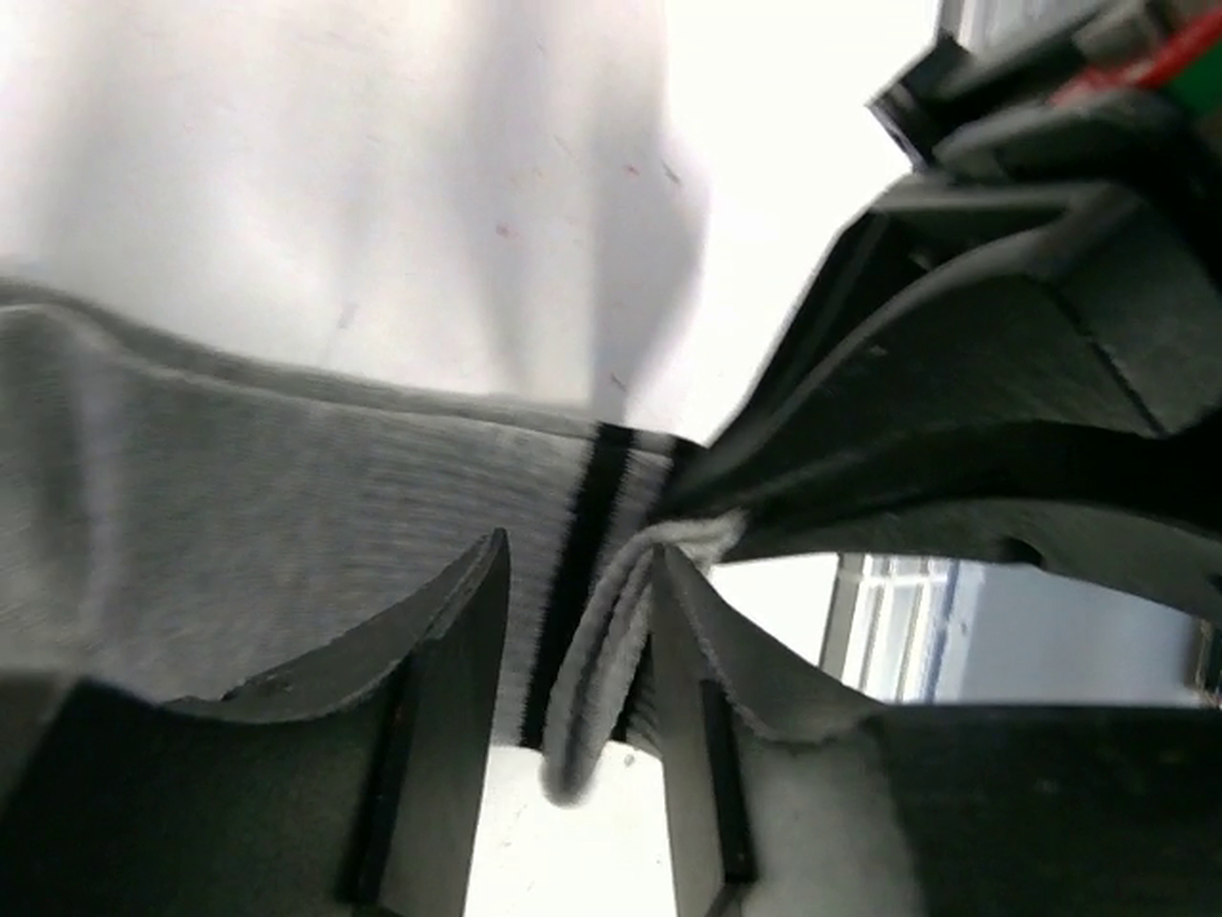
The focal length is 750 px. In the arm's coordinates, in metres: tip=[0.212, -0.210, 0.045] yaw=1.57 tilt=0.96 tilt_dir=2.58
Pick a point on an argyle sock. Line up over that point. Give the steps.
Argyle sock: pixel (214, 511)
Going straight down, the gripper lands at: (506, 528)
Error right in the image ≈ -0.060 m
Error up in the image ≈ 0.009 m
Image right, in the arm's axes = (cos(yaw), sin(yaw)) = (cos(1.57), sin(1.57)) = (0.001, 1.000)
Image up, in the arm's axes = (-sin(yaw), cos(yaw)) = (-1.000, 0.001)
Move = error right · image right + error up · image up = -0.060 · (0.001, 1.000) + 0.009 · (-1.000, 0.001) = (-0.009, -0.060) m
Target = tip + move = (0.212, -0.210) + (-0.009, -0.060) = (0.203, -0.270) m
Distance to move = √((-0.009)² + (-0.060)²) = 0.061 m
Already lined up (within 0.02 m)? 0.061 ≥ 0.02, so no
